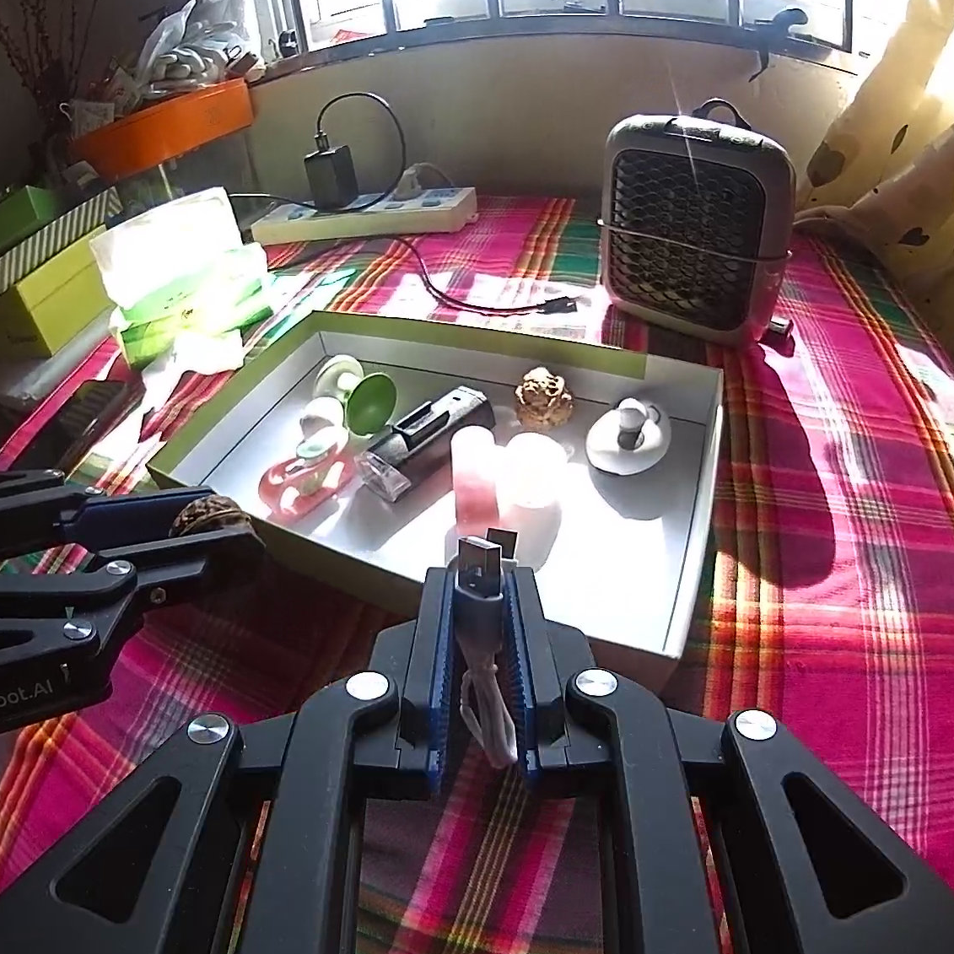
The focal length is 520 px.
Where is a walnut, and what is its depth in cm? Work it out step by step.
Location: (544, 402)
Edge pixels: (515, 398), (573, 398)
Size in the image = 573 - 515 = 58 px
Real size: about 2.7 cm
Distance from the camera = focal length * real size / size in the image = 520 * 2.7 / 58 = 24.2 cm
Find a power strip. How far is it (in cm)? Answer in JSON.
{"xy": [441, 208], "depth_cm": 45.6}
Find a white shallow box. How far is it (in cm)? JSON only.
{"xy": [619, 570], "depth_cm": 19.3}
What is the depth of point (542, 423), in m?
0.239
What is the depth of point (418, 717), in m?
0.073
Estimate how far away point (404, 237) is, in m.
0.474
